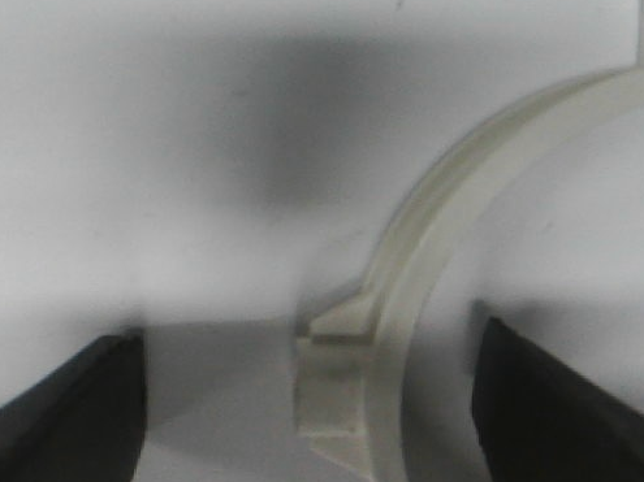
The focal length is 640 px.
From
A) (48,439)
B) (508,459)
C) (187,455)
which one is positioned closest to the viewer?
(48,439)

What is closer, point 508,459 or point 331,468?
point 508,459

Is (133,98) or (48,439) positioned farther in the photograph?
(133,98)

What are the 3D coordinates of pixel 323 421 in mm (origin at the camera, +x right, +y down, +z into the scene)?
(0, 34, 122)

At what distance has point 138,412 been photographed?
0.117 meters

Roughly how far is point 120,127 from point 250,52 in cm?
2.9

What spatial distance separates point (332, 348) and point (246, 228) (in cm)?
2.9

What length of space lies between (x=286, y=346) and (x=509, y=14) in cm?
8.0

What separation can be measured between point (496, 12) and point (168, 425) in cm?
10.6

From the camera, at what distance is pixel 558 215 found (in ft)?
0.444

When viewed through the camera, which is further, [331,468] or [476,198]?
[331,468]

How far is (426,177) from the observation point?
5.03 inches

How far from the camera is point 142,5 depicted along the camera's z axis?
0.117 m

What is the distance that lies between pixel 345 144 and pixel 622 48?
5.9cm

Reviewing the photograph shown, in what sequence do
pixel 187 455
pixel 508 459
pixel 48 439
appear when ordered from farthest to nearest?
pixel 187 455 → pixel 508 459 → pixel 48 439

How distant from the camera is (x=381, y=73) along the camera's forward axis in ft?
0.411

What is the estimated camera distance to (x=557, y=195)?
13.4 centimetres

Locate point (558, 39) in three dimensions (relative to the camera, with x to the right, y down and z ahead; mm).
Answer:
(47, -40, 128)

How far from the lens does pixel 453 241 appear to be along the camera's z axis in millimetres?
114

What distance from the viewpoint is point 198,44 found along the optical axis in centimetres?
12.0

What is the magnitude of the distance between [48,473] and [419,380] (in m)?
0.078

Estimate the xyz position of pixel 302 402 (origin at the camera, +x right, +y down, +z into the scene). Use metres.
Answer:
(-0.004, 0.031, 0.122)

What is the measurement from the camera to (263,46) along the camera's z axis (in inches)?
4.78
